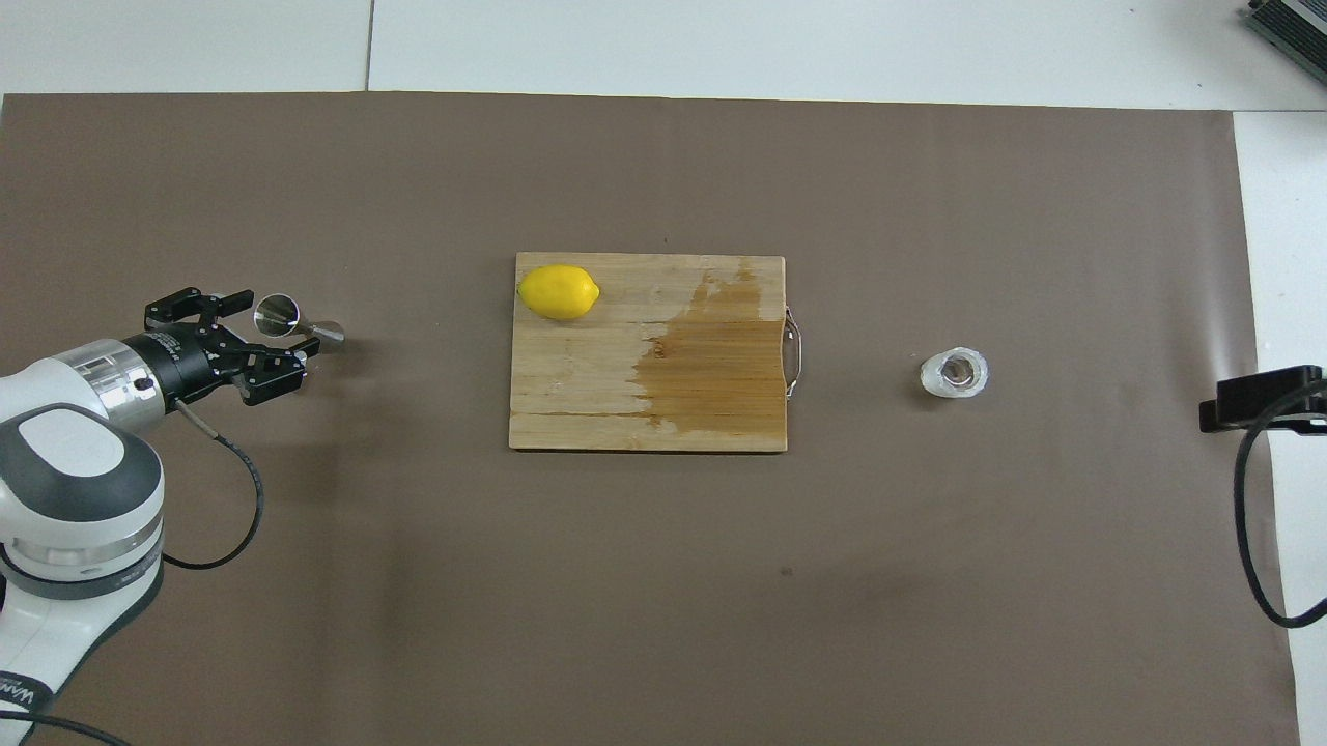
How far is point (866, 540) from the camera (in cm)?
85.7
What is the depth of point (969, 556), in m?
0.854
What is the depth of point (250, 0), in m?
0.950
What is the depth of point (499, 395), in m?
0.878
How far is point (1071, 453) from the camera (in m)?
0.873
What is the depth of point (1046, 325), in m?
0.893
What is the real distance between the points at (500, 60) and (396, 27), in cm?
14.5
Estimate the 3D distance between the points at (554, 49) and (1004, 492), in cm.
80.5
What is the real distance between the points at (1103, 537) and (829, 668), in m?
0.368
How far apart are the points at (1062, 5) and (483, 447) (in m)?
0.968
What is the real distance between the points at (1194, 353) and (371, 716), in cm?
108.8
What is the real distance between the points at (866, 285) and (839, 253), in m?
0.053
